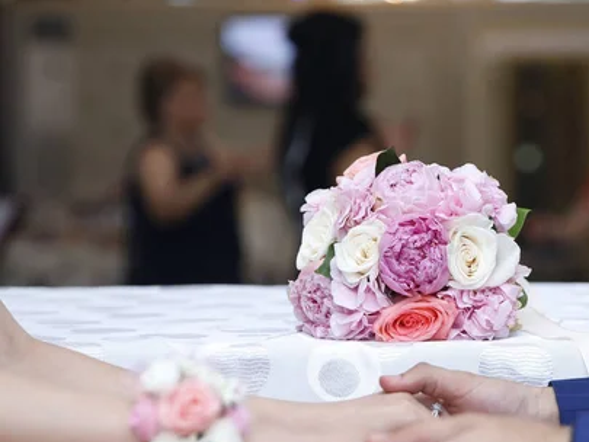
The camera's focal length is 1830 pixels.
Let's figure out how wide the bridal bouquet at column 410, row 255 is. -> 26 centimeters.
